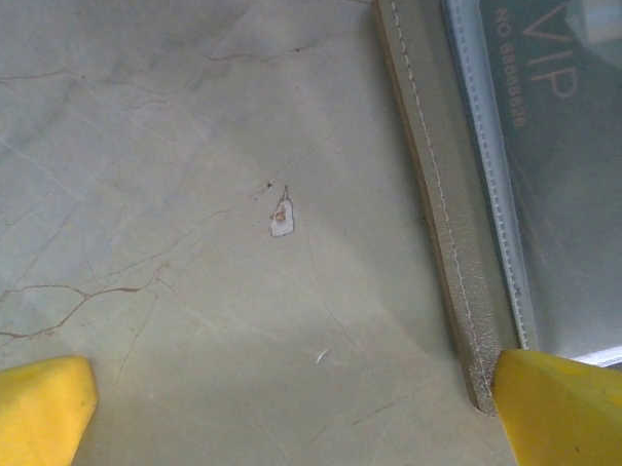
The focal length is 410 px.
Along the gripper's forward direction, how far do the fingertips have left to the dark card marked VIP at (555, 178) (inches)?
Something like 0.6 in.
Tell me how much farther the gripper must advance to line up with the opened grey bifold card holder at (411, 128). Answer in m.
I'd say 0.022 m.
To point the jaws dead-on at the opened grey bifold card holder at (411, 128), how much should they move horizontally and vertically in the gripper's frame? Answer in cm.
You'd move 2.7 cm right and 5.1 cm up.
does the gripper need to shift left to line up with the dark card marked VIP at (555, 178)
No.
